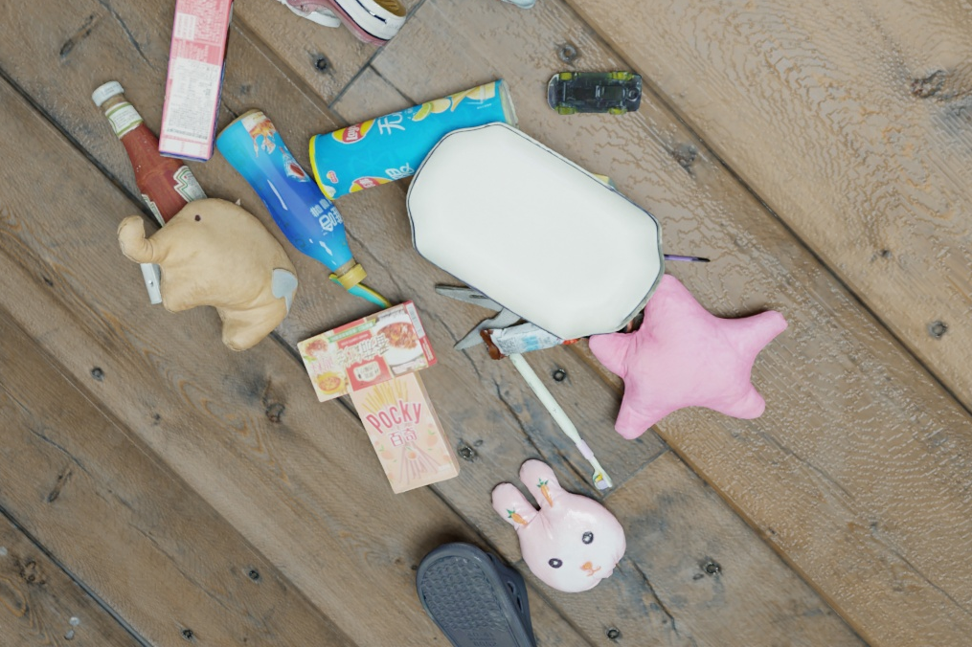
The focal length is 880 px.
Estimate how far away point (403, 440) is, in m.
1.021
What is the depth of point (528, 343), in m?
0.939
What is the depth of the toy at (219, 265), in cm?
94.6
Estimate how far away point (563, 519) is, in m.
0.989
